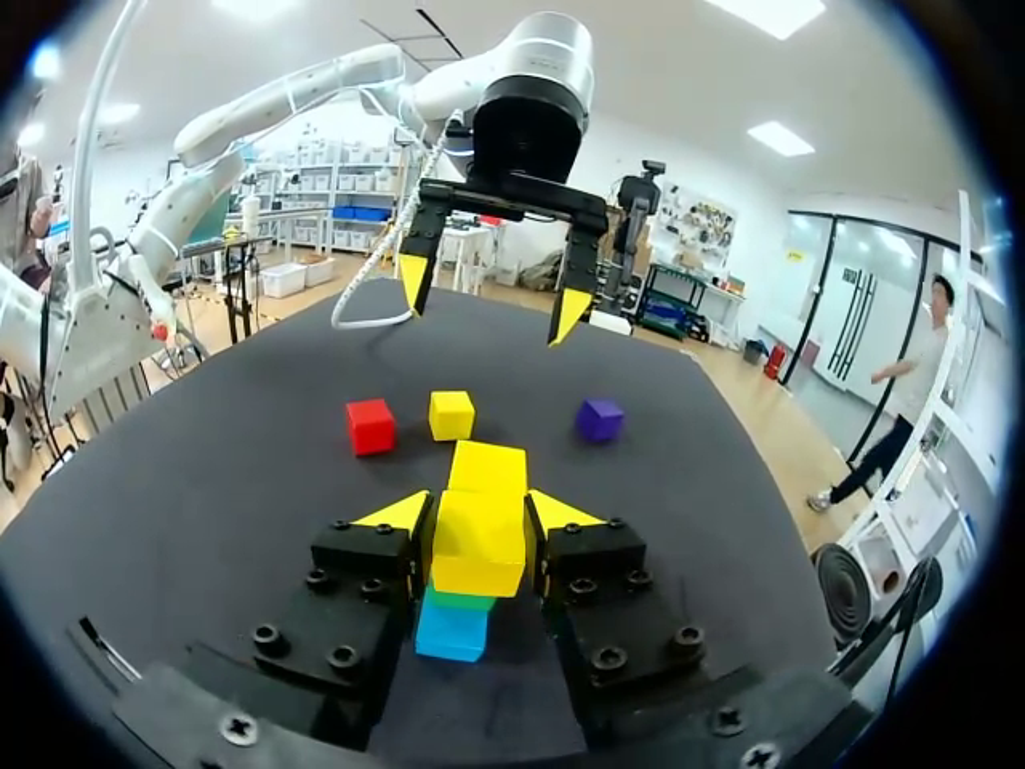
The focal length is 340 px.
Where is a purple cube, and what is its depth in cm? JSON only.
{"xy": [599, 420], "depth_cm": 29.7}
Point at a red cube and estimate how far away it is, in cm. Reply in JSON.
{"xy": [372, 423], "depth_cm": 23.3}
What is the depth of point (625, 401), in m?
0.389
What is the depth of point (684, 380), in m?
0.483
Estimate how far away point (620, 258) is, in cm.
229.7
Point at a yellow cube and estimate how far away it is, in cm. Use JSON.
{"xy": [450, 415], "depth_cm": 26.6}
